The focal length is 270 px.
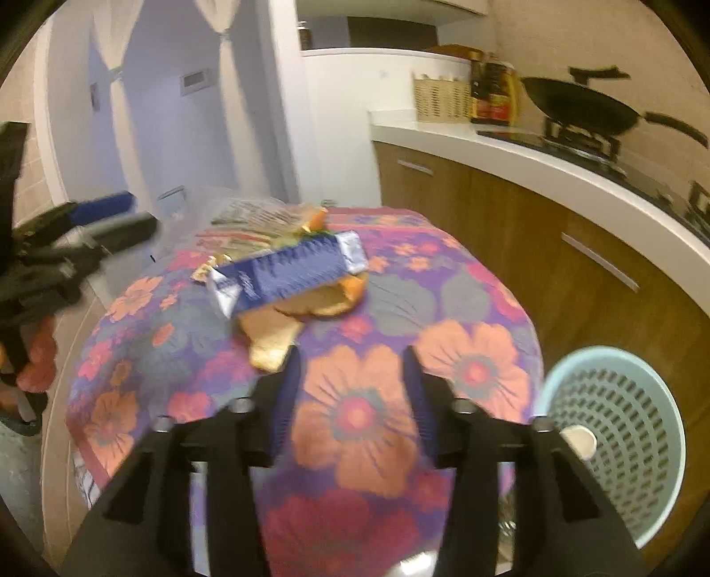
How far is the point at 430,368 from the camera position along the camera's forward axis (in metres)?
0.20

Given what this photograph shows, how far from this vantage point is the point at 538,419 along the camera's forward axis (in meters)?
0.07

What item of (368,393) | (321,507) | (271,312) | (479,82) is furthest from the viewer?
(479,82)

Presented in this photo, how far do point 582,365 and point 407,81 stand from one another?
86.9 centimetres

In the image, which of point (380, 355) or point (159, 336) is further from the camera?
point (159, 336)

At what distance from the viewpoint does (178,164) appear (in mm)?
1647

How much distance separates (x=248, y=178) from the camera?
969 millimetres

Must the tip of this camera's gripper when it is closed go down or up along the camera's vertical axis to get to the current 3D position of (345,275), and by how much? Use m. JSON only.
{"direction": "up", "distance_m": 0.048}

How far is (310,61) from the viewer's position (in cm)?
54.4

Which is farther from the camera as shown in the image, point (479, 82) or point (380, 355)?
point (479, 82)

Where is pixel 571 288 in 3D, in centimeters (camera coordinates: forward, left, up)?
(33.0, -34.3, 0.1)

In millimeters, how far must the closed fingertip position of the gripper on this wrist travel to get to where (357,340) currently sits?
104

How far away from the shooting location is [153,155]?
1.51 m

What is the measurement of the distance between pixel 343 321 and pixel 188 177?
7.124 feet

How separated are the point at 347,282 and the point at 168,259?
0.41 metres

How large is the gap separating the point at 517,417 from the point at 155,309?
44.2cm

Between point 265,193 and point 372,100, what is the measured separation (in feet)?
1.90

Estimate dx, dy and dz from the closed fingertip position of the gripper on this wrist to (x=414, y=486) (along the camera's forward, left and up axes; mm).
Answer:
(3, -36, -85)

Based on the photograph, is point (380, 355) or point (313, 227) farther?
point (313, 227)

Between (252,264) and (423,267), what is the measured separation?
18.9 centimetres

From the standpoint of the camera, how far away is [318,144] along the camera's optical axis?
701 millimetres

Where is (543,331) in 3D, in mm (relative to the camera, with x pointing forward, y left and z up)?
(411, -348, -78)

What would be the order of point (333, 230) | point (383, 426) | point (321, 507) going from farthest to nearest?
1. point (333, 230)
2. point (383, 426)
3. point (321, 507)

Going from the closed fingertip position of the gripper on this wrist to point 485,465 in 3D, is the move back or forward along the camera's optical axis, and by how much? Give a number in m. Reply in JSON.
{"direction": "back", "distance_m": 0.078}

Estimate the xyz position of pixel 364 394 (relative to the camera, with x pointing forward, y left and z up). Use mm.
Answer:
(191, -7, -78)

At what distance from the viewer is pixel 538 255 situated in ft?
1.26

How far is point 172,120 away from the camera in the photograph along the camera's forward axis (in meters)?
1.42
